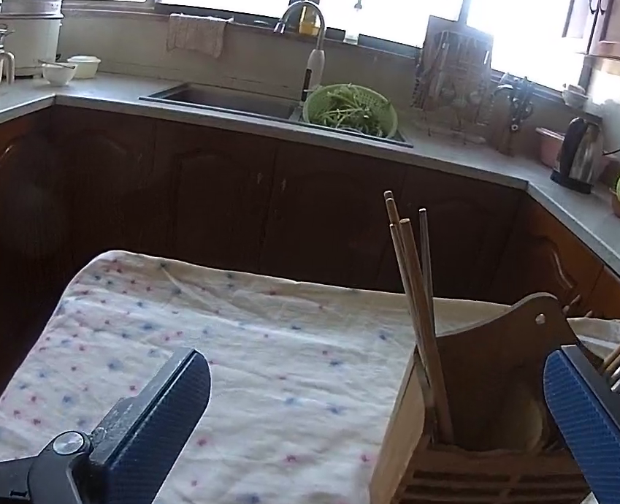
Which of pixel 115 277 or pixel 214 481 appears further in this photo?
pixel 115 277

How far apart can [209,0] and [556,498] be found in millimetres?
1971

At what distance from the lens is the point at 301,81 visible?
1.584 meters

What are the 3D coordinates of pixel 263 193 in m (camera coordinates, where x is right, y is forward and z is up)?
(-0.128, 1.234, 0.160)

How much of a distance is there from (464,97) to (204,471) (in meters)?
1.461

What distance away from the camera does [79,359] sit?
0.375 metres

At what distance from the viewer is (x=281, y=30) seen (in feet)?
4.909

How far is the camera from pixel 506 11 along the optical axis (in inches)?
63.04

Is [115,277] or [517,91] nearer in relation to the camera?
[115,277]

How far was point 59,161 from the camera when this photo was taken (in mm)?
1202

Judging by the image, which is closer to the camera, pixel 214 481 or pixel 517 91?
pixel 214 481

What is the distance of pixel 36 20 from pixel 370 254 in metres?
1.396

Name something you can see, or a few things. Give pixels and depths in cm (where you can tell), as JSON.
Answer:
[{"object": "kettle", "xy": [578, 155], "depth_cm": 118.4}, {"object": "sink", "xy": [227, 96]}, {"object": "green colander", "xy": [351, 111], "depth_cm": 137.4}, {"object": "cloth-covered table", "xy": [249, 390], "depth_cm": 38.8}, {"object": "wooden utensil holder", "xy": [479, 467], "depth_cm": 22.1}]

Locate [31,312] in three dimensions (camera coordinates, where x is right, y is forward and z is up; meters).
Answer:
(-0.895, 1.236, -0.203)

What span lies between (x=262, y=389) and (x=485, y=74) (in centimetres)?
140.7

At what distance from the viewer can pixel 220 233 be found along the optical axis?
129.0cm

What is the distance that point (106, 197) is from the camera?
125.2 cm

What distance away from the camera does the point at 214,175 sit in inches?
47.87
